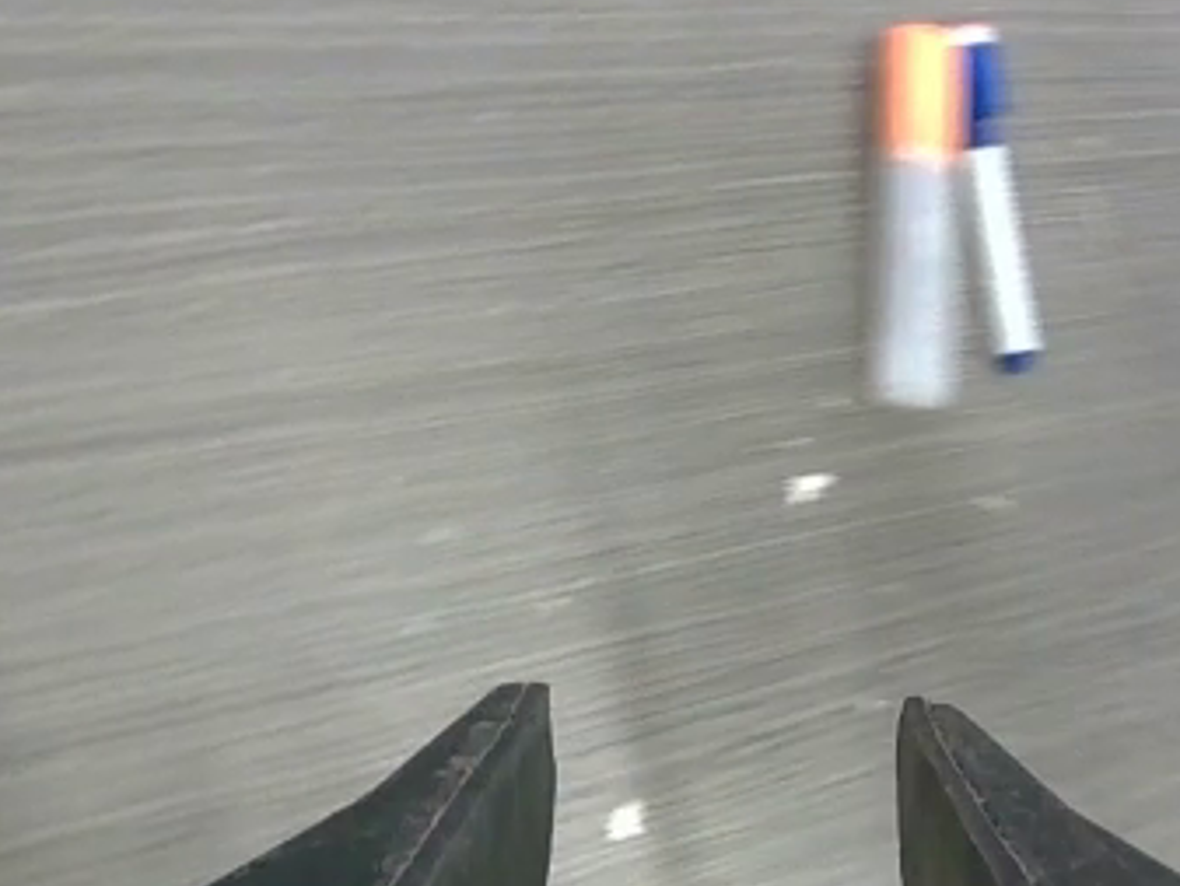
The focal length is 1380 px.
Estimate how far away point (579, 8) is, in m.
0.380
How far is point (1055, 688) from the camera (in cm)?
41.2
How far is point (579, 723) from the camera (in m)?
0.344
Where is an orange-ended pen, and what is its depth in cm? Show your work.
Location: (922, 71)
Edge pixels: (913, 407), (918, 26)
Apparent size = √((918 − 913)² + (407 − 26)²) = 381 px
True size ≈ 11.7 cm
Depth = focal length × true size ÷ apparent size = 1380 × 11.7 ÷ 381 = 42.4 cm
